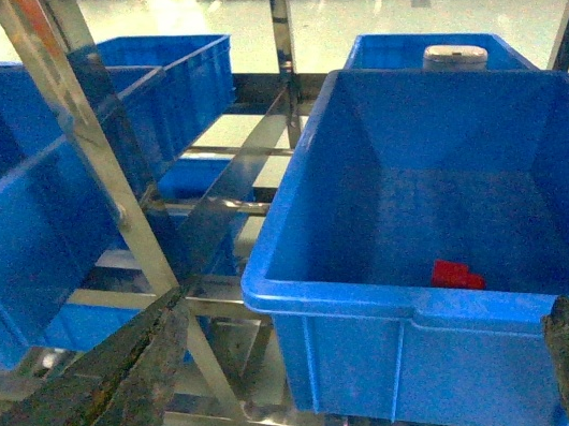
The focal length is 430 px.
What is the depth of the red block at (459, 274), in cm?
45.5
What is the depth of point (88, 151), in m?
0.38
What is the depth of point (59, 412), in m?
0.06
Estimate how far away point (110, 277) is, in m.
0.55
